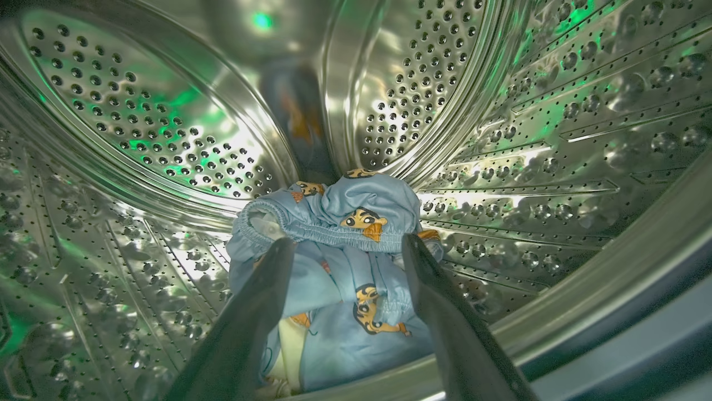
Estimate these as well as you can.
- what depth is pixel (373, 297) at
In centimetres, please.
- roughly 17.1 cm
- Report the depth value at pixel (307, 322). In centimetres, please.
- roughly 17.2 cm
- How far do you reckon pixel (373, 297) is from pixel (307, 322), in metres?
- roughly 0.045 m
